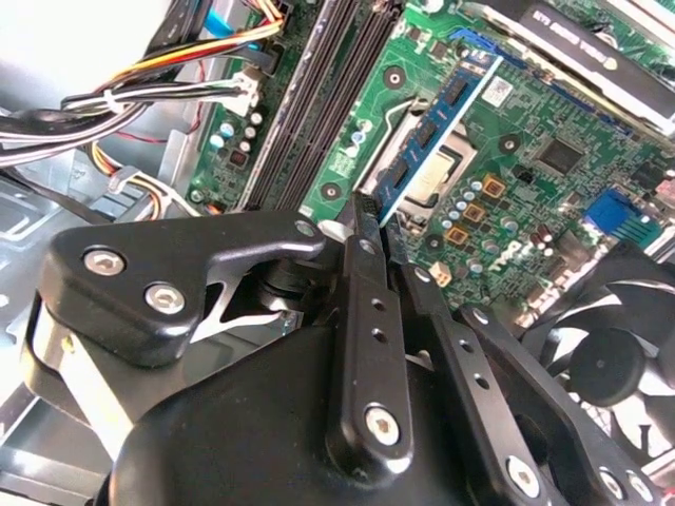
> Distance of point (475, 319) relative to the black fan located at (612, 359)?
11.1 cm
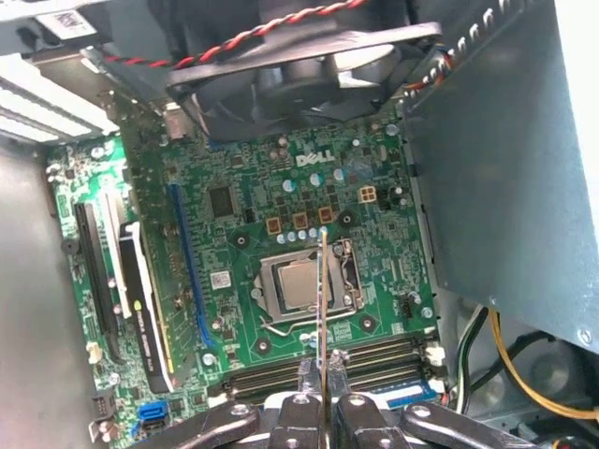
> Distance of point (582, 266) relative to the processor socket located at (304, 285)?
15.9 cm
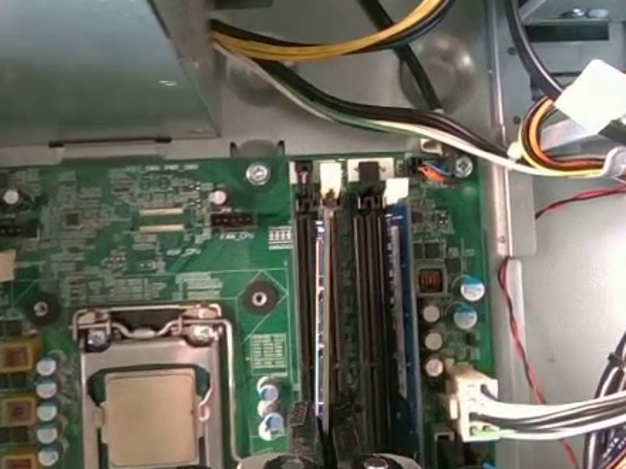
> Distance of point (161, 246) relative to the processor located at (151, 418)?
5.8 cm
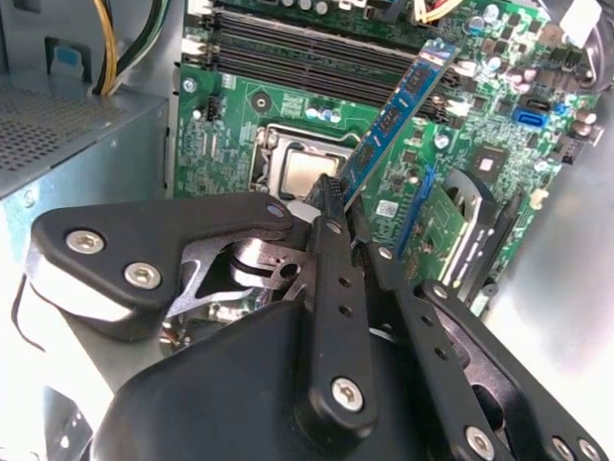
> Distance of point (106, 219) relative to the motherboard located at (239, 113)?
17.3 cm
